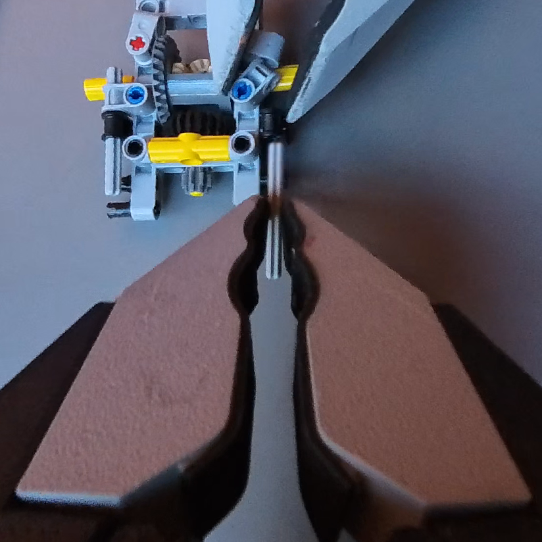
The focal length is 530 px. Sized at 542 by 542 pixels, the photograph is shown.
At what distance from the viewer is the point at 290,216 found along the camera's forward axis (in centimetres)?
12.3

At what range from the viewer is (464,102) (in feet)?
0.557

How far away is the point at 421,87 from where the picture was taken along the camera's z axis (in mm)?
173

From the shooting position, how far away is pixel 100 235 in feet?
0.571

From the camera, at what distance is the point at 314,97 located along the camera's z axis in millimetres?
152

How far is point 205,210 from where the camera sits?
0.172m

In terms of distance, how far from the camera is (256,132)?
0.156 m
